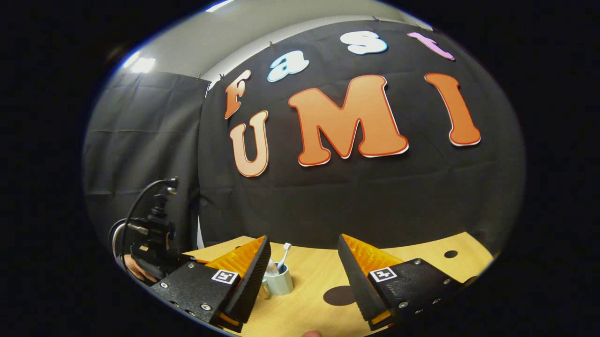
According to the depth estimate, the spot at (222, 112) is 31 in from the camera.
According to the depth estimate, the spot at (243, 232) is 28 in from the camera.
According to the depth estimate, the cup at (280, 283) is 9 in from the camera.
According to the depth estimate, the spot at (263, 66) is 24 in from the camera.
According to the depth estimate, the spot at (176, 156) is 26 in from the camera.
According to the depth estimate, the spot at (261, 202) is 24 in from the camera.
